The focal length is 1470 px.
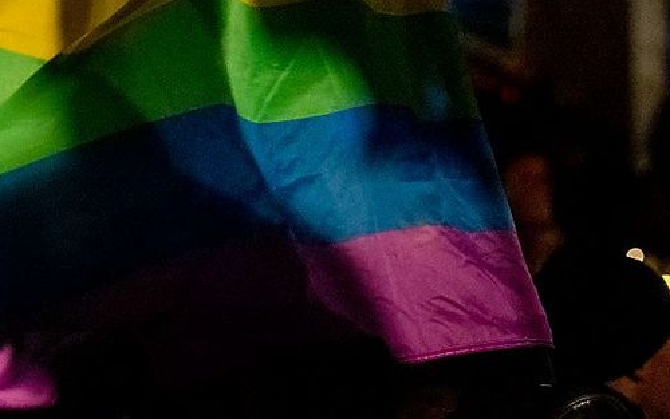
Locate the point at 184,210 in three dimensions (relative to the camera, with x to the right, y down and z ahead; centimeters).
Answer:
(-33, 0, 321)

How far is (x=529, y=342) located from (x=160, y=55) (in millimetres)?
1034

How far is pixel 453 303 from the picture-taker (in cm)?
324

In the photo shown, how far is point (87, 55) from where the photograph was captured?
10.9 ft

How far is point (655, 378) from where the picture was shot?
371cm

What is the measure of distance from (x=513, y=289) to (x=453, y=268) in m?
0.14

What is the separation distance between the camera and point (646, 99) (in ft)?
35.0

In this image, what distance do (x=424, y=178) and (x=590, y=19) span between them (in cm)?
739

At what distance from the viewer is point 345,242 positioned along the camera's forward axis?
3224 millimetres

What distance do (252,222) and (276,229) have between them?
54mm

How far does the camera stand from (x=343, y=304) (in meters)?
3.16

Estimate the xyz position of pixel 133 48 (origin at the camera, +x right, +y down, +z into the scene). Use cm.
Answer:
(-45, -36, 329)

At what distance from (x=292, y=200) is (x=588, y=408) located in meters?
0.81

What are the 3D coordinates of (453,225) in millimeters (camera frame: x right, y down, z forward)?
(264, 36, 3306)

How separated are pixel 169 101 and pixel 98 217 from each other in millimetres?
313

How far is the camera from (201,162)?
127 inches

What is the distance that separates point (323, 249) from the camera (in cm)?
321

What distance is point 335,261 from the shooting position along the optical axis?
10.5 feet
